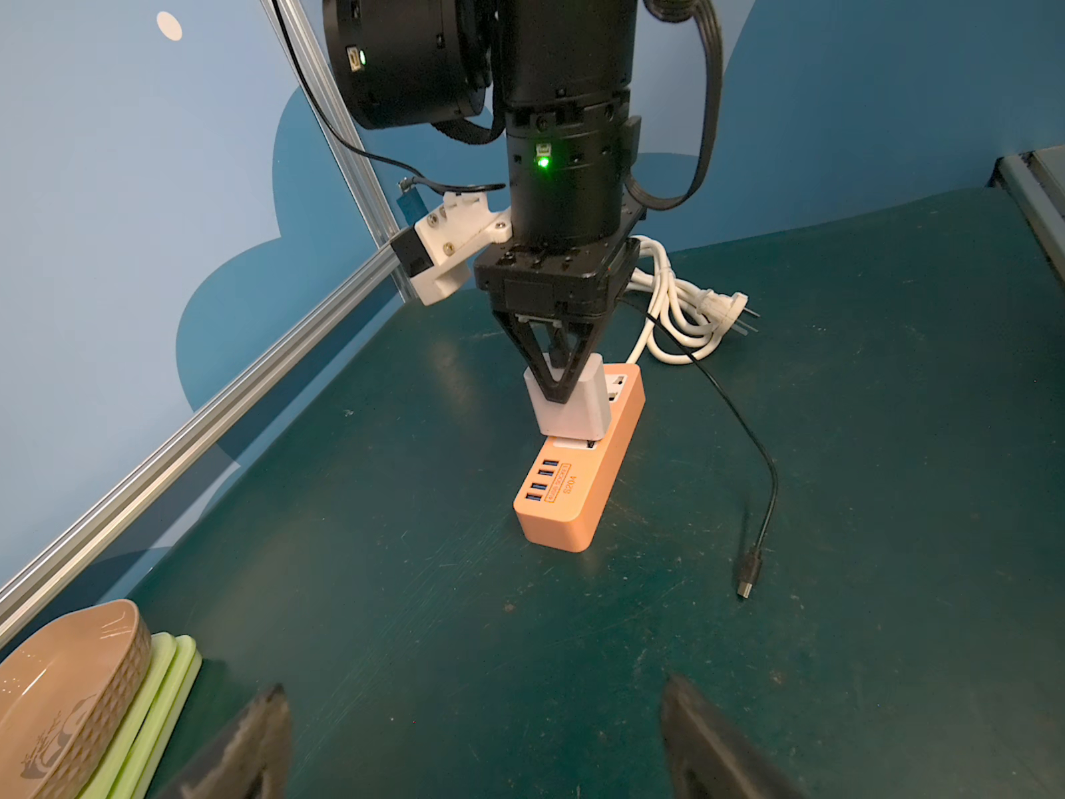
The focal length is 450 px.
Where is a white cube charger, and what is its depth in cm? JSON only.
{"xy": [578, 414], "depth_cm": 30.6}
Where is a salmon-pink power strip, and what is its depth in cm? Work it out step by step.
Location: (568, 504)
Opposite edges: (547, 438), (620, 467)
Span in the image = sqrt((620 - 547)^2 + (467 - 438)^2) = 79 px
Real span ≈ 5.4 cm
Depth = focal length * real span / span in the image = 450 * 5.4 / 79 = 30.8 cm
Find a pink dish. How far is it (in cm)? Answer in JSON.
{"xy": [48, 690], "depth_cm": 32.4}
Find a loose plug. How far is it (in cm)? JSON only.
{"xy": [747, 577], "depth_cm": 24.0}
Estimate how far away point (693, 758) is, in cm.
7.6
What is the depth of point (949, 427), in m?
0.26
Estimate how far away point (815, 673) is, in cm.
20.4
